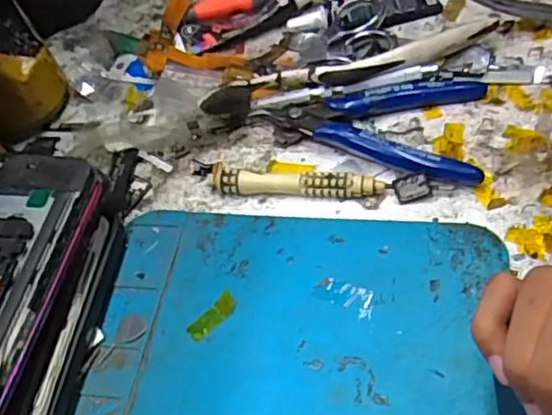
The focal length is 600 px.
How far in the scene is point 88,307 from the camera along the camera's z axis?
281 mm

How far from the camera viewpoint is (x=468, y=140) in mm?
324

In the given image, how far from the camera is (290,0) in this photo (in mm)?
407

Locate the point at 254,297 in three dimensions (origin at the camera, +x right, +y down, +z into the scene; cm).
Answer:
(-0.9, 4.4, 28.8)

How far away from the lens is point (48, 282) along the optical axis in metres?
0.255

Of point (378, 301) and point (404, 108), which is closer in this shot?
point (378, 301)

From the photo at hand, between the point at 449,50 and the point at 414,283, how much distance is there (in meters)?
0.150

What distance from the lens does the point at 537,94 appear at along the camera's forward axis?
13.16 inches

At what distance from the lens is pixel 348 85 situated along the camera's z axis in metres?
0.345

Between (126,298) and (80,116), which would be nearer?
(126,298)

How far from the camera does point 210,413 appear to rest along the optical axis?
0.838ft

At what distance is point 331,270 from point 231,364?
6.4 centimetres

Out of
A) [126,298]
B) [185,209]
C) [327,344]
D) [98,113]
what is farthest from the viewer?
[98,113]

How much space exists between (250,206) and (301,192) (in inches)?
1.14

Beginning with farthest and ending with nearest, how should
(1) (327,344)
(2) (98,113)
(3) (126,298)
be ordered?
(2) (98,113)
(3) (126,298)
(1) (327,344)

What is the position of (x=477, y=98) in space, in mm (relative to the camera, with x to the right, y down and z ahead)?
(117, -63, 340)

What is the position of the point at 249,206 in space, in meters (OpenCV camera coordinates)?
(-0.013, 0.000, 0.325)

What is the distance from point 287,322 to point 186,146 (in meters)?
0.131

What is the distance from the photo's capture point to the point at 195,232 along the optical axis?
0.318 metres

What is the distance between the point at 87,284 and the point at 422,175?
0.168m

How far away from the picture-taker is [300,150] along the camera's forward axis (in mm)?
342

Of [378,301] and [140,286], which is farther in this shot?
[140,286]
